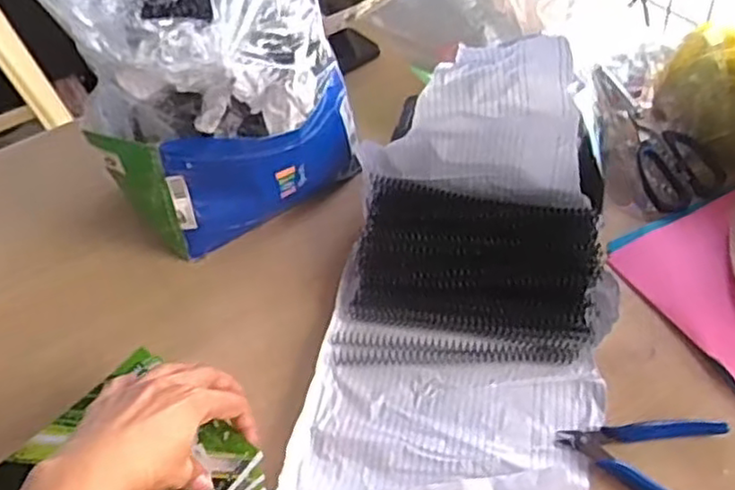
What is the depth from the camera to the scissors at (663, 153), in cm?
71.6
